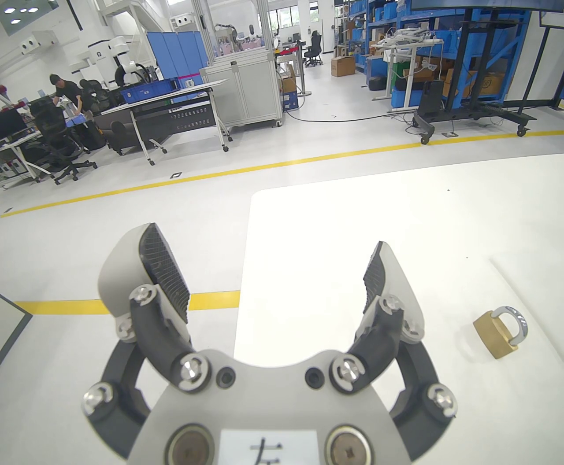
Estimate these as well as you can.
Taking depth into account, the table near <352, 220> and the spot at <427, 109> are 256 centimeters apart.
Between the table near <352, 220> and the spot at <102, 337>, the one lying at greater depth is the spot at <102, 337>.
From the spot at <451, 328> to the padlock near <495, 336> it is 4 centimeters.
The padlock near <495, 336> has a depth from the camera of 21 centimeters.
